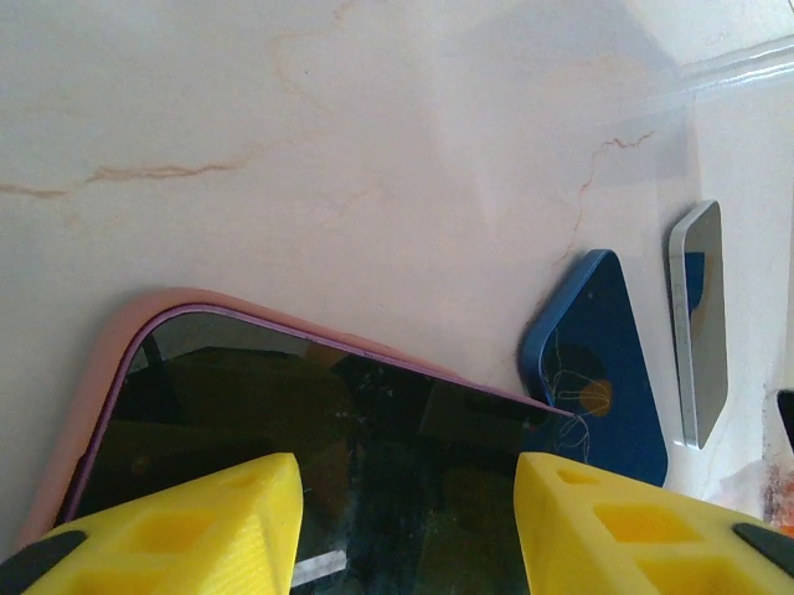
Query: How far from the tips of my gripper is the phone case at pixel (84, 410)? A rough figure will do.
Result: I'd put it at 0.06 m.
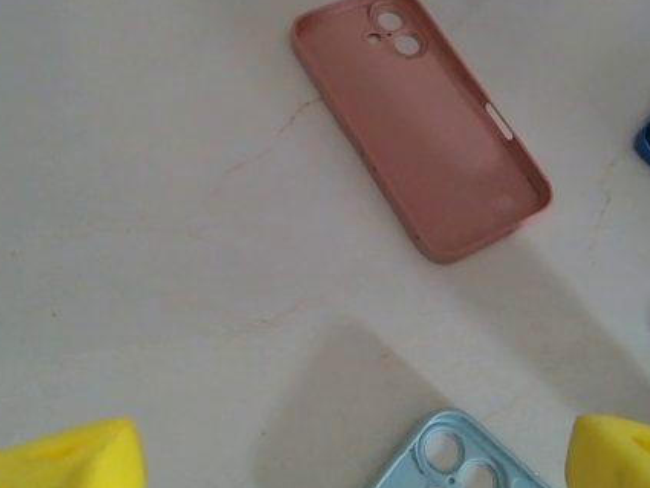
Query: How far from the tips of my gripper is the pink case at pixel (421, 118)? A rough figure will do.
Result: I'd put it at 0.23 m.
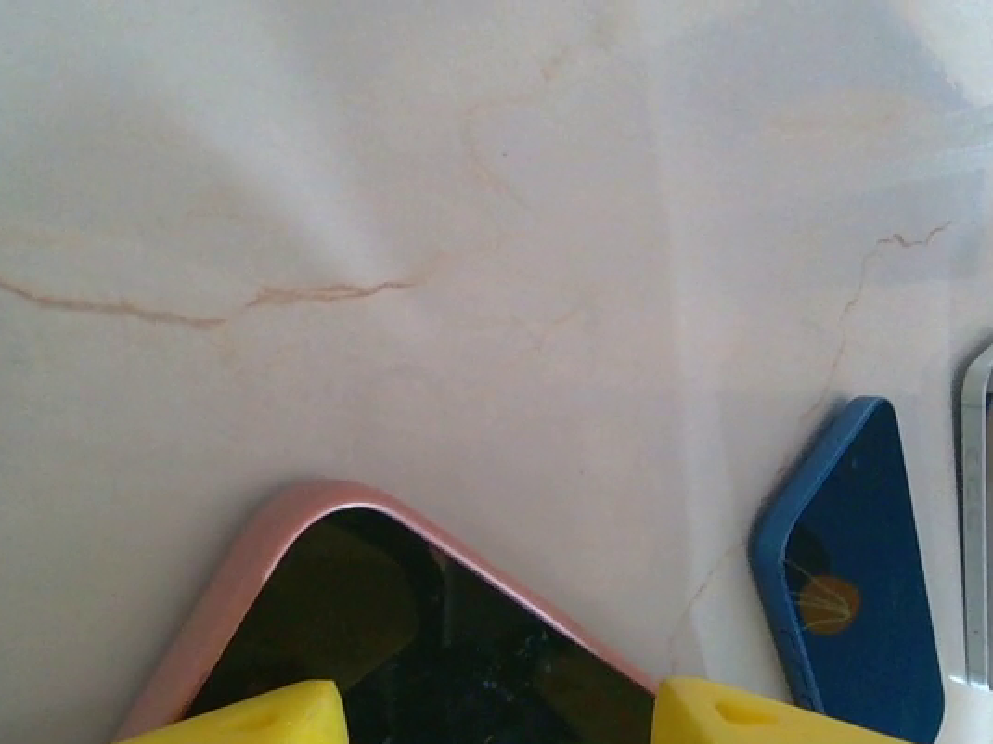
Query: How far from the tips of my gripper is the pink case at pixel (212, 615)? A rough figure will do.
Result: I'd put it at 0.04 m.
